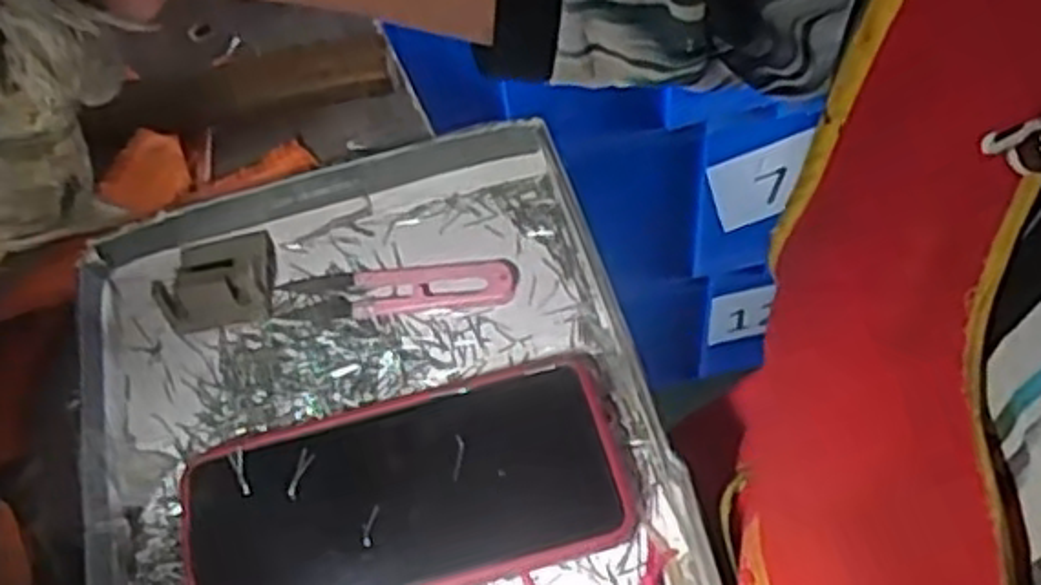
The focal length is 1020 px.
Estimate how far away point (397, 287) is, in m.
0.435
